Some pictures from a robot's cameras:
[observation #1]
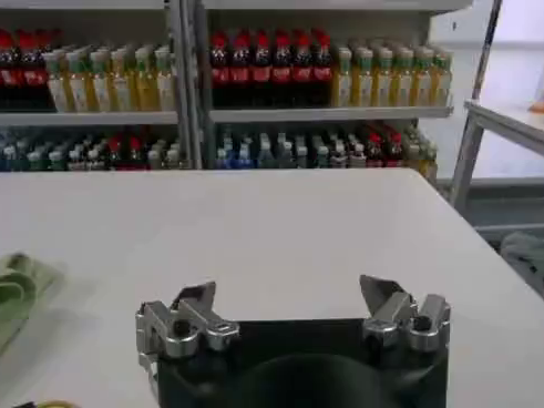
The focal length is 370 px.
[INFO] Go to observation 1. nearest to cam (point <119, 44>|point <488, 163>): point <119, 44>
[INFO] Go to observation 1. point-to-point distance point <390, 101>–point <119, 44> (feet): 4
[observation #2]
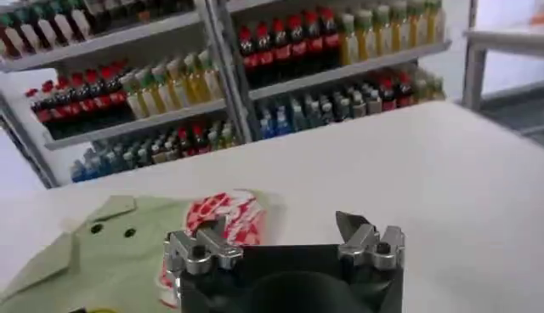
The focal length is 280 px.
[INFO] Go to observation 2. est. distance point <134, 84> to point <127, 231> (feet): 3
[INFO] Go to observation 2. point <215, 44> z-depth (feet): 4
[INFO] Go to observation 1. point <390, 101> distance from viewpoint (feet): 4
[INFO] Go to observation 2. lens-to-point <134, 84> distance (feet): 4
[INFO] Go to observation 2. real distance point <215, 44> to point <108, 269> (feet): 3
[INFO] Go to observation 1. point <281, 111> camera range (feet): 4
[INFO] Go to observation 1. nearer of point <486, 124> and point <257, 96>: point <486, 124>
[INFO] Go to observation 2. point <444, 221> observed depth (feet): 1
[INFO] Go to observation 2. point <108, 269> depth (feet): 1
